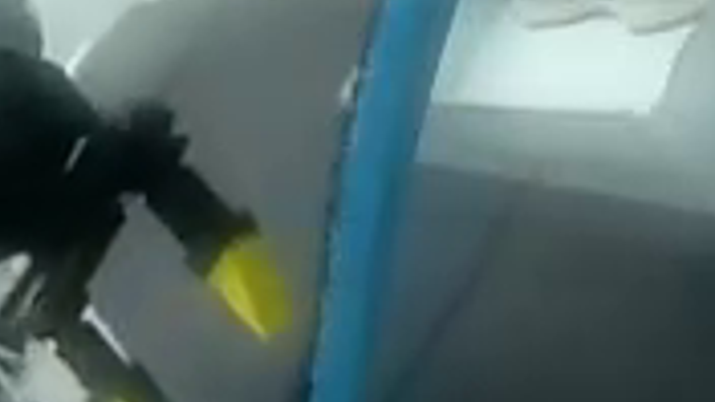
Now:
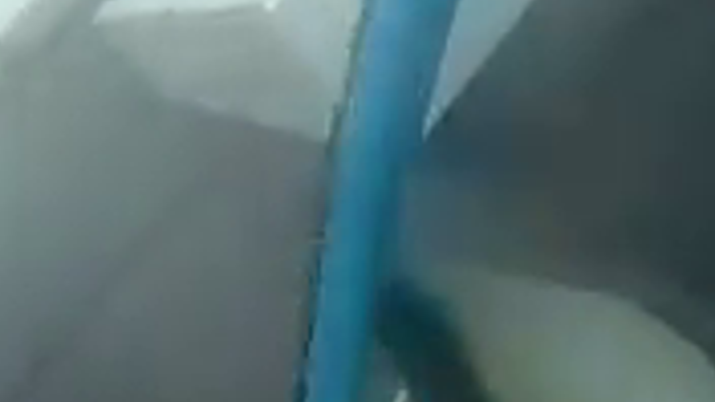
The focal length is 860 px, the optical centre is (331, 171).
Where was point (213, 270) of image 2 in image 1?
[562, 319]
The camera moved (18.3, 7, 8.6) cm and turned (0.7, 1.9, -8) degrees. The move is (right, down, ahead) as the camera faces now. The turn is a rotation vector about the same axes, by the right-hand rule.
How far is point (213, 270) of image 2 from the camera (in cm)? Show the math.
Match in image 1: (562, 319)
Lens distortion: too large to triangulate
Depth ≈ 46.5 cm
